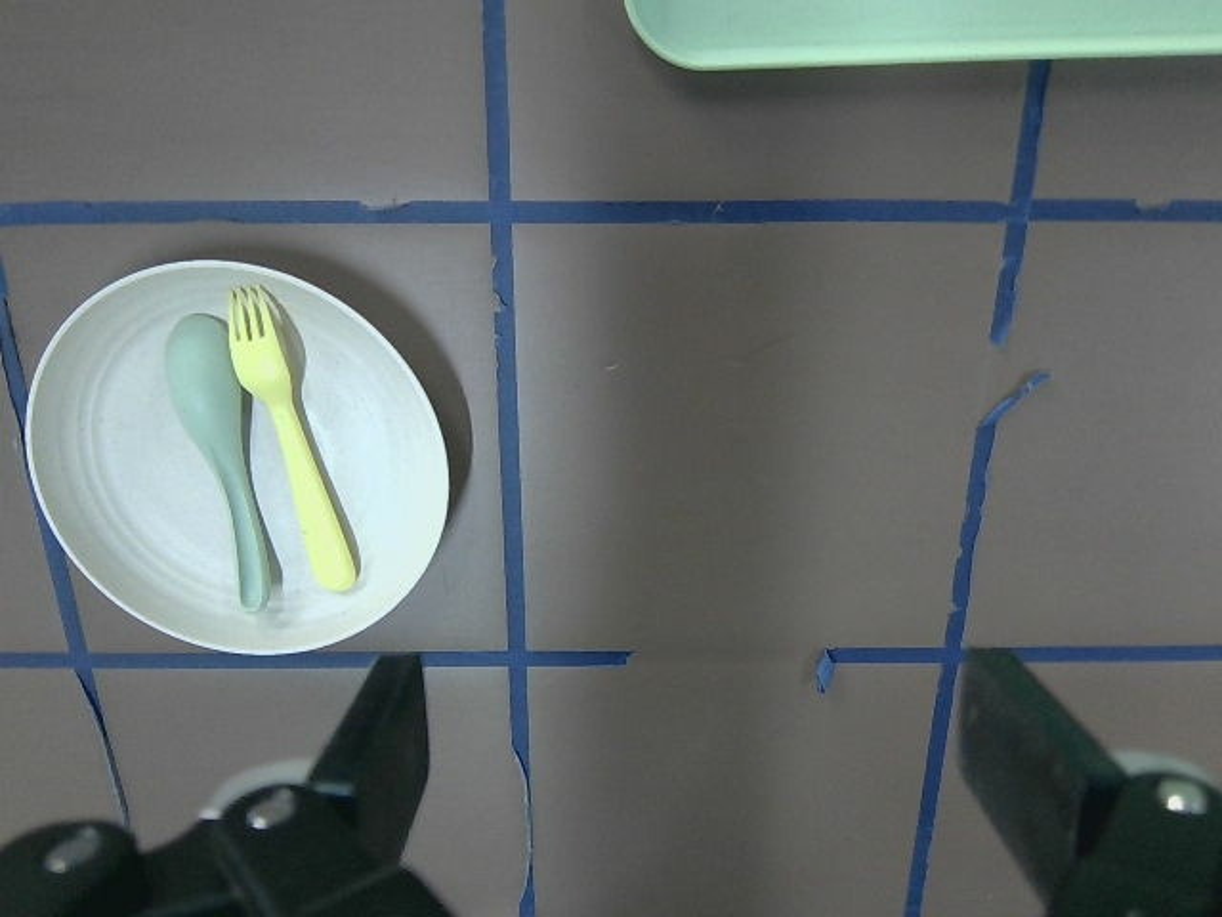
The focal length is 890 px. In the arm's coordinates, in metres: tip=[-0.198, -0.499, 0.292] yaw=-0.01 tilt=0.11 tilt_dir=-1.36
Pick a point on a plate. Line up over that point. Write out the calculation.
Plate: pixel (128, 495)
Spot straight below the gripper: (648, 352)
Offset right in the image ≈ -0.261 m
Offset up in the image ≈ -0.065 m
Image right, in the arm's axes = (cos(yaw), sin(yaw)) = (cos(-0.01), sin(-0.01)) = (1.000, -0.010)
Image up, in the arm's axes = (-sin(yaw), cos(yaw)) = (0.010, 1.000)
Move = offset right × image right + offset up × image up = -0.261 × (1.000, -0.010) + (-0.065) × (0.010, 1.000) = (-0.262, -0.062) m
Target = tip + move = (-0.198, -0.499) + (-0.262, -0.062) = (-0.460, -0.561) m
Length of the move = √((-0.262)² + (-0.062)²) = 0.269 m
Lined up before the move (within 0.02 m)? 0.269 ≥ 0.02, so no
